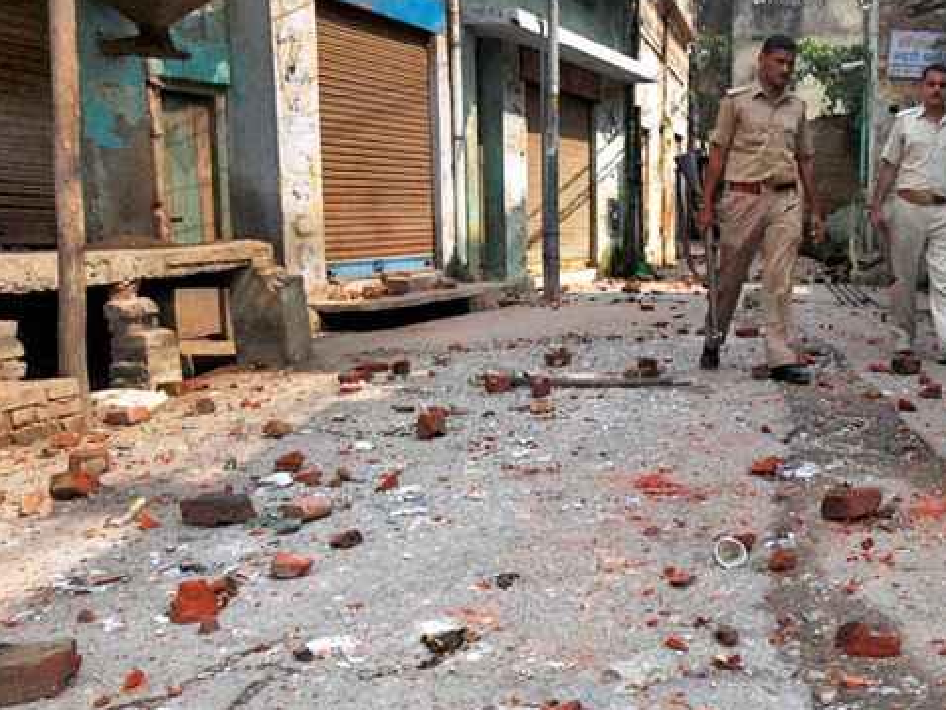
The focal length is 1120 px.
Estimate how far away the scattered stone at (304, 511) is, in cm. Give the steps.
Edge pixels: (281, 513), (333, 504)
True size ≈ 17.7 cm
Size in the image = √((333 - 281)² + (513 - 504)²) = 53 px
Distance from the camera = focal length · true size / size in the image = 1120 · 17.7 / 53 = 374.0 cm
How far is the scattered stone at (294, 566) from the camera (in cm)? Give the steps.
Edge pixels: (269, 565), (312, 568)
True size ≈ 12.3 cm
Size in the image = √((312 - 269)² + (568 - 565)²) = 43 px
Distance from the camera = focal length · true size / size in the image = 1120 · 12.3 / 43 = 320.4 cm
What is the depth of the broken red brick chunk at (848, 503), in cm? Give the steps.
Edge pixels: (821, 503), (883, 503)
True size ≈ 19.8 cm
Size in the image = 883 - 821 = 62 px
Distance from the camera = focal length · true size / size in the image = 1120 · 19.8 / 62 = 357.7 cm
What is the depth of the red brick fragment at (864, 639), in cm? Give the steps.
Edge pixels: (835, 637), (901, 641)
True size ≈ 15.3 cm
Size in the image = √((901 - 835)² + (641 - 637)²) = 66 px
Distance from the camera = focal length · true size / size in the image = 1120 · 15.3 / 66 = 259.6 cm
